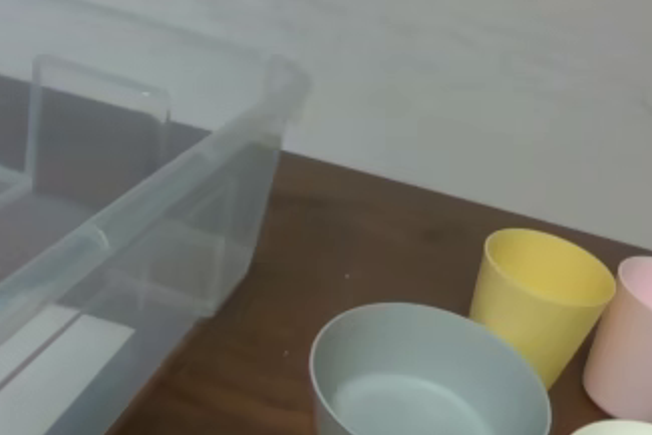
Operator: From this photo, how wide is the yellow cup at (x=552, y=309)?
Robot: 0.068 m
